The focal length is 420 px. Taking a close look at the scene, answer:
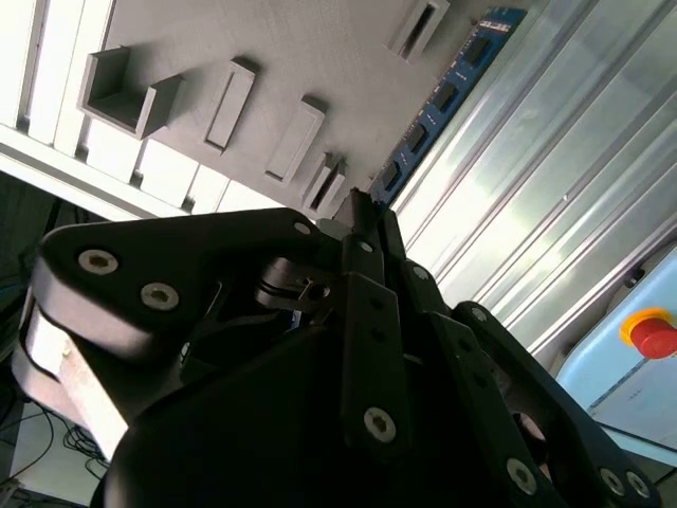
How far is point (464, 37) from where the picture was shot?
0.797ft

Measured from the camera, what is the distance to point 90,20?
9.78 inches

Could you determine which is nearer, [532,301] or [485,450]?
[485,450]

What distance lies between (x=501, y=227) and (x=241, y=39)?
8.65 inches

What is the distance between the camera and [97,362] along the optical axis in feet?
0.22

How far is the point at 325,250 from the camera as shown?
119mm

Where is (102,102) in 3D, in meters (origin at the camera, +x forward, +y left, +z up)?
(0.244, 0.139, 0.088)

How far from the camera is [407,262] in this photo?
132 millimetres

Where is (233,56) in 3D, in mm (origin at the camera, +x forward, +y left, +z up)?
(252, 63, 118)

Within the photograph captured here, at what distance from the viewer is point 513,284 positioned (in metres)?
0.34

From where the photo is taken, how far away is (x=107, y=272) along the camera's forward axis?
0.07m

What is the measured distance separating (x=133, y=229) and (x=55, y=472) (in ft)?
7.19

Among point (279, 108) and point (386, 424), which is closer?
point (386, 424)

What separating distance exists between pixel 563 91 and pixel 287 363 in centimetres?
27.1

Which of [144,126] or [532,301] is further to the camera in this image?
[532,301]

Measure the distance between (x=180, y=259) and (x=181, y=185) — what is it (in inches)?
9.57

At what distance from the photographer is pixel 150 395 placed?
0.07 meters
